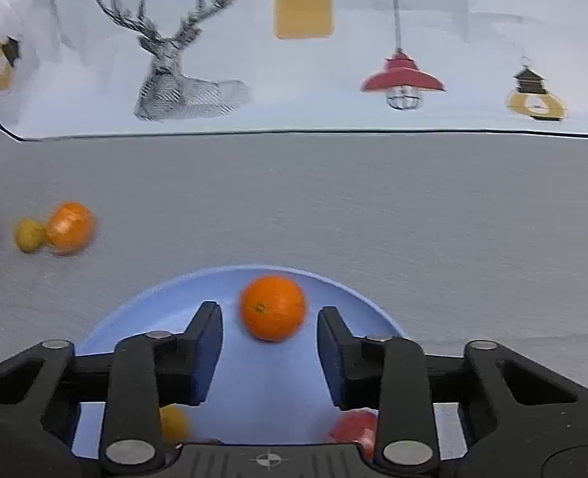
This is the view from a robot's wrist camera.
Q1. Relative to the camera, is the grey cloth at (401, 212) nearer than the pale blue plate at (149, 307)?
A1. No

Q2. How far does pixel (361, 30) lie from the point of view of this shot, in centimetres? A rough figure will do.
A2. About 45 centimetres

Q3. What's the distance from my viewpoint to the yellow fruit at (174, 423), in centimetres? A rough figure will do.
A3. About 23 centimetres

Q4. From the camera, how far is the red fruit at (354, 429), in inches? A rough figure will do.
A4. About 8 inches

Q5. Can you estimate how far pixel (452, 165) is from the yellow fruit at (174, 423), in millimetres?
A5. About 283 millimetres

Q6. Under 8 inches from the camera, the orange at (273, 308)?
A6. No

